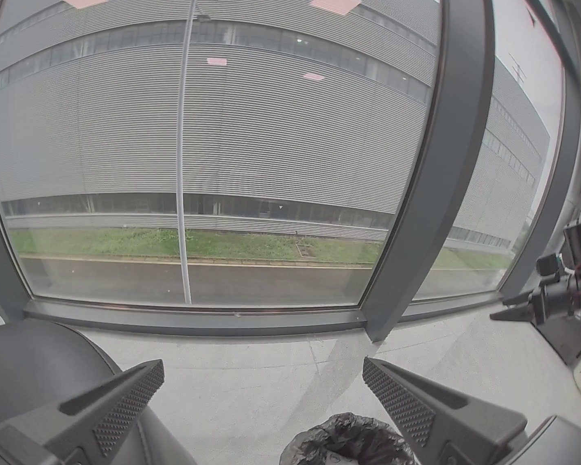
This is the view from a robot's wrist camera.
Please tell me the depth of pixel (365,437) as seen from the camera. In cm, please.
26.6 cm
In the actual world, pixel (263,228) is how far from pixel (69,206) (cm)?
55.7 cm
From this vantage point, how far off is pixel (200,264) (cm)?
57.8 cm
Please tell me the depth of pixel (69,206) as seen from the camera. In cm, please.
39.0 cm
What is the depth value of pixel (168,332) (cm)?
55.2 cm
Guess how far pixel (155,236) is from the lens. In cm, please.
50.5 cm
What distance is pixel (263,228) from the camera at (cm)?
58.5 cm
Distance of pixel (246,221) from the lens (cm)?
56.3 cm
